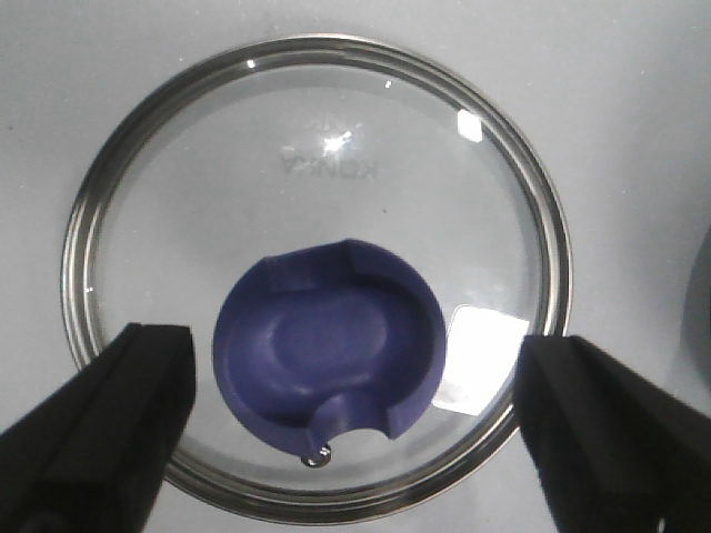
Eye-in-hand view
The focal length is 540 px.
### What's the camera's distance to the point at (236,28)? In millimeters, please. A rough figure will do.
About 183 mm from the camera.

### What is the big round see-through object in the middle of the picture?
It is a glass lid.

### Distance of the dark-blue knob @ (328,345) from the lens? In millimeters, please. A rough figure will do.
151 mm or so.

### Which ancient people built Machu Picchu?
Machu Picchu was built by the Inca.

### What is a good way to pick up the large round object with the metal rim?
Grip the knob and lift gently.

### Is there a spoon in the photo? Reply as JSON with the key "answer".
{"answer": "no"}

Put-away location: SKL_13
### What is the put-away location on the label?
The put-away location is SKL_13.

